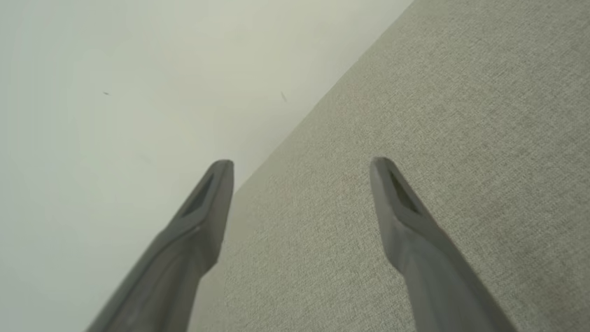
Quick one: depth of the point at (371, 301), in centimeters?
=> The photo places the point at (371, 301) at a depth of 20.9cm.
How long would a straight line from the point at (101, 281) to the point at (162, 2) be, in centimeters?
=> The distance separating the point at (101, 281) and the point at (162, 2) is roughly 70.8cm.
What is the distance between the camera and the point at (179, 100), in centimeters?
=> The depth of the point at (179, 100) is 64.6cm.
I want to know how far the point at (101, 281) is from the camera. Use centimeters.
=> From where the picture was taken, the point at (101, 281) is about 89.8cm away.
